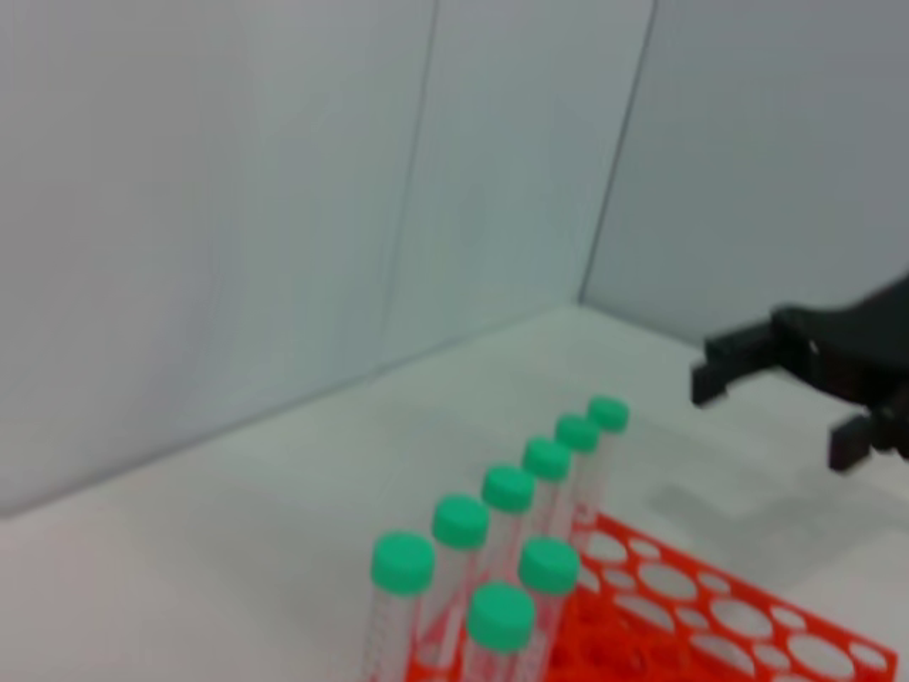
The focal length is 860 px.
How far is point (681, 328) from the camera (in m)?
0.974
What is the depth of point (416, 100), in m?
0.609
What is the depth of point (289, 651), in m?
0.381
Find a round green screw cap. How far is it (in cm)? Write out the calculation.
Location: (503, 611)
Edges: (469, 608), (533, 627)
Size in pixels = √((533 − 469)² + (627 − 608)²) = 67 px
Actual size ≈ 2.0 cm
Depth = focal length × actual size / size in pixels = 860 × 2.0 / 67 = 25.7 cm
